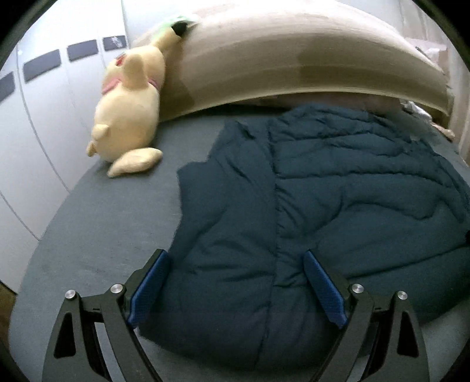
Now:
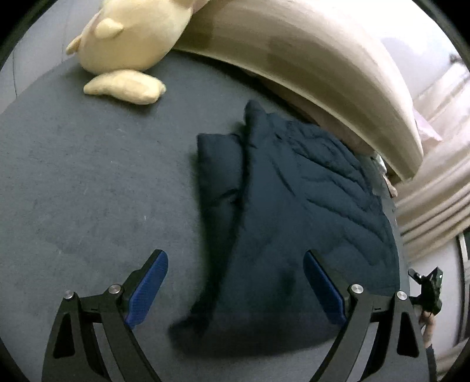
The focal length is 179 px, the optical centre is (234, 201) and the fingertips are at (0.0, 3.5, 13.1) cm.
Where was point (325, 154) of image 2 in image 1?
[315, 126]
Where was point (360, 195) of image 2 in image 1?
[379, 144]
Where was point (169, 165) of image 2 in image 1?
[164, 201]
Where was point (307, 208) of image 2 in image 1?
[279, 186]
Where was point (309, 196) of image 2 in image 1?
[286, 173]
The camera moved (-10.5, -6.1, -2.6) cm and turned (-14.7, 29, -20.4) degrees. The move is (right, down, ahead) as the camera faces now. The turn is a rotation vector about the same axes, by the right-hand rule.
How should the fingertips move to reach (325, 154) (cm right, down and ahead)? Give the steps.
In image 1: (315, 126)
Lens distortion: significant, but it mostly cancels in the depth
Without the rotation = (315, 126) rotated by (14.7, -29, 20.4) degrees = (253, 98)
Shift in x = 253 - 325 = -72 px
Pixels from centre = 253 - 234 = 19 px
Depth = (focal length * move right - pixels from centre * move ahead) / shift = (179 * (-10.5) - 19 * (-2.6)) / (-72) = (-1879.5 - (-49.4)) / (-72) = -1830.1 / (-72) = 25.4 cm
Right of the camera ~ 14.5 cm
Down from the camera ~ -7.6 cm
Offset = (right, down, depth) - fingertips = (14.5, -7.6, 25.4) - (0.0, 3.5, 13.1) = (14.5, -11.1, 12.3) cm
If I closed now, would that point be between the fingertips? no
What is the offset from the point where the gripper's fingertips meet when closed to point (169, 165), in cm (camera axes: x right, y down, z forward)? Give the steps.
In image 1: (164, 201)
Lens distortion: small
Without the rotation = (164, 201) rotated by (14.7, -29, 20.4) degrees = (27, 82)
Shift in x = 27 - 169 = -142 px
Pixels from centre = 27 - 234 = -207 px
Depth = (focal length * move right - pixels from centre * move ahead) / shift = (179 * (-10.5) - (-207) * (-2.6)) / (-142) = (-1879.5 - 538.2) / (-142) = -2417.7 / (-142) = 17.0 cm
Right of the camera ~ -6.5 cm
Down from the camera ~ -3.6 cm
Offset = (right, down, depth) - fingertips = (-6.5, -3.6, 17.0) - (0.0, 3.5, 13.1) = (-6.5, -7.1, 3.9) cm
If I closed now, would that point be between the fingertips? no
